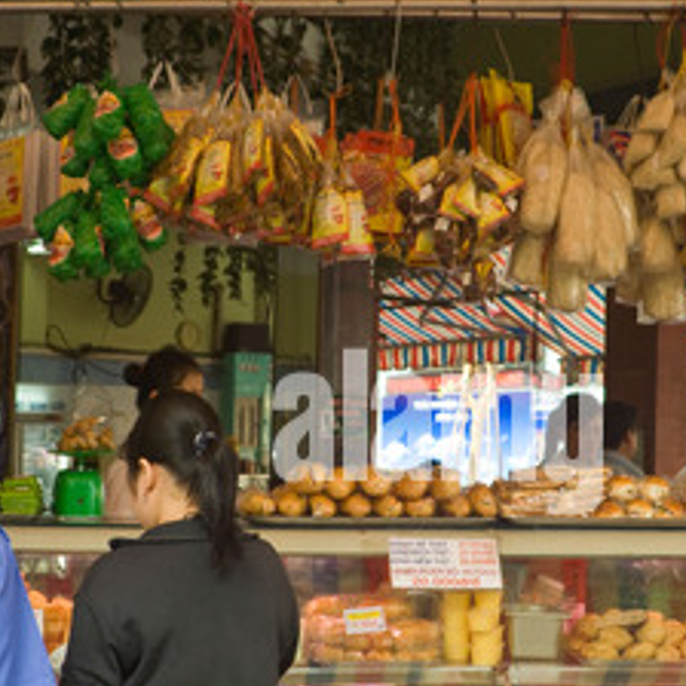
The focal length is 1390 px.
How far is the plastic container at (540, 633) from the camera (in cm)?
343.0
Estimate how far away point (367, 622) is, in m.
3.43
